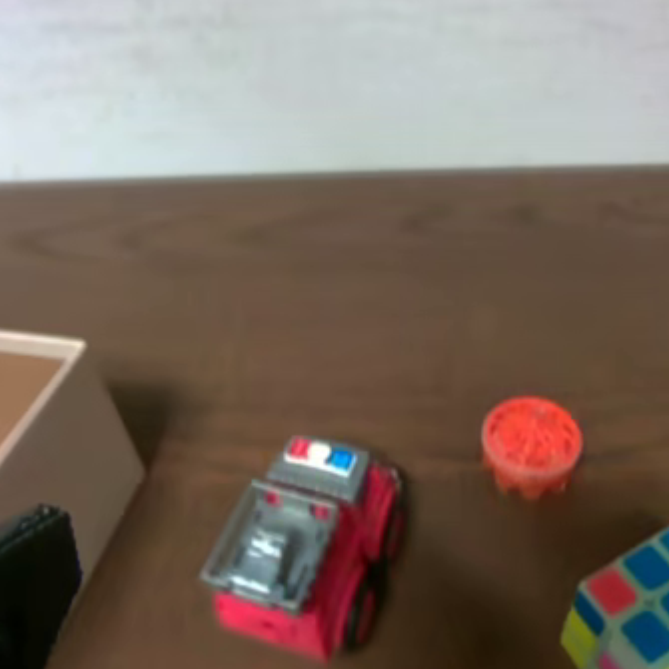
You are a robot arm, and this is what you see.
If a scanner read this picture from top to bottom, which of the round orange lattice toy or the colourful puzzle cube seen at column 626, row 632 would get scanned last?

the colourful puzzle cube

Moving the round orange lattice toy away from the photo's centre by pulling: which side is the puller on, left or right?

right

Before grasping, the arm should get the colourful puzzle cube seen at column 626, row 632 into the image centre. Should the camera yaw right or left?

right

